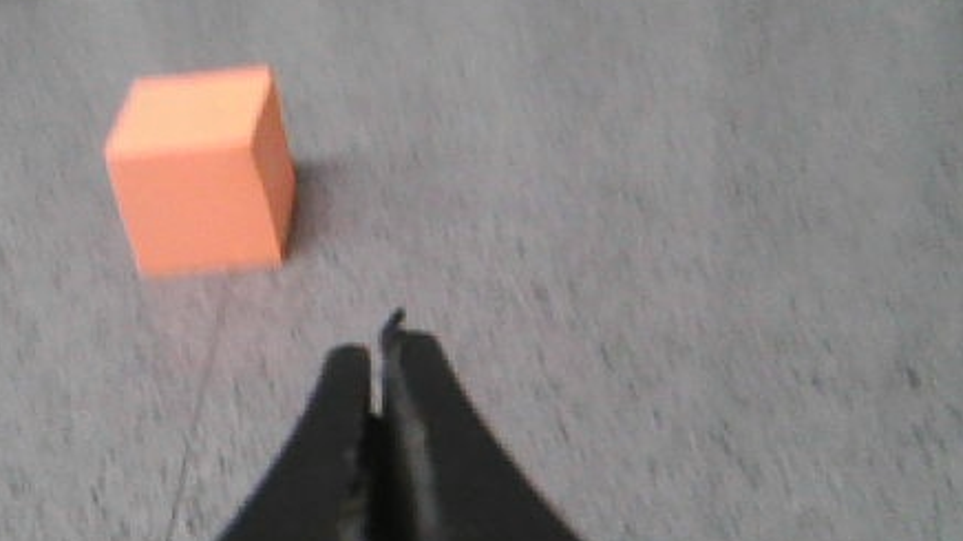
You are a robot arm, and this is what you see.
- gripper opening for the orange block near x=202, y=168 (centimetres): 8
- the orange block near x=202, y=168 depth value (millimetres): 424
